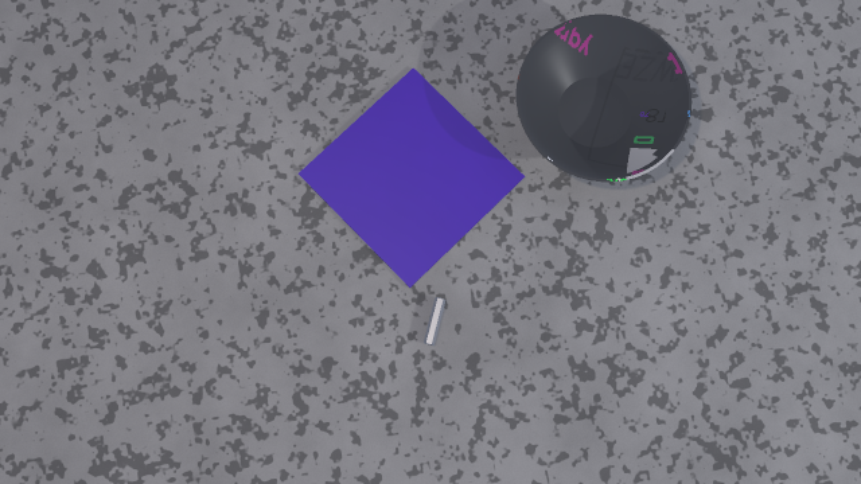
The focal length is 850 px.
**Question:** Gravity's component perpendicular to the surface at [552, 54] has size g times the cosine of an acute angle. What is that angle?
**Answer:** 46°

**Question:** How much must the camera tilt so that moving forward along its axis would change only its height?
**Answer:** 10°

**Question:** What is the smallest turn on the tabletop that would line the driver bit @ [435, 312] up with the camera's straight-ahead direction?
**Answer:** 12°

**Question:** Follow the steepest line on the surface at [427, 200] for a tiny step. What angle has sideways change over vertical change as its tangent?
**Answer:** 90°

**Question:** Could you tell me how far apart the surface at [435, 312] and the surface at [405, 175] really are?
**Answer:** 9.3 cm

